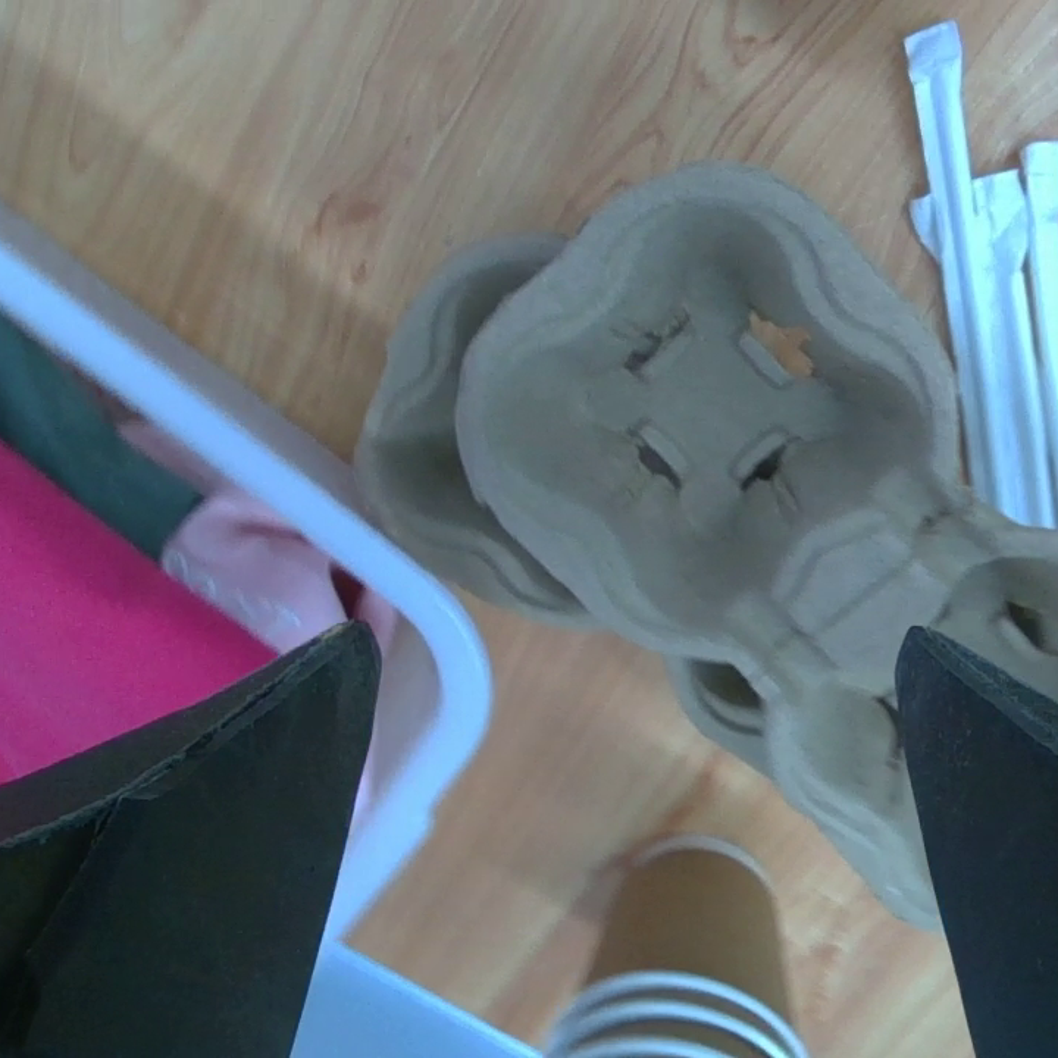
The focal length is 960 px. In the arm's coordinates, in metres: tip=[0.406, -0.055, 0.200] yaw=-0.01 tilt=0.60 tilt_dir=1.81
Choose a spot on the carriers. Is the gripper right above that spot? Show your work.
Carriers: pixel (728, 441)
Going straight down, the gripper lands at: (717, 475)
Offset right in the picture ~ 0.003 m
Offset up in the picture ~ 0.009 m
Picture right, in the arm's axes = (cos(yaw), sin(yaw)) = (cos(-0.01), sin(-0.01)) = (1.000, -0.010)
Picture up, in the arm's axes = (-sin(yaw), cos(yaw)) = (0.010, 1.000)
Move = offset right * picture right + offset up * picture up = 0.003 * (1.000, -0.010) + 0.009 * (0.010, 1.000) = (0.003, 0.009) m
Target = tip + move = (0.406, -0.055) + (0.003, 0.009) = (0.409, -0.046) m
Distance to move = sqrt(0.003**2 + 0.009**2) = 0.009 m
Lined up (within 0.02 m)? 0.009 < 0.02, so yes
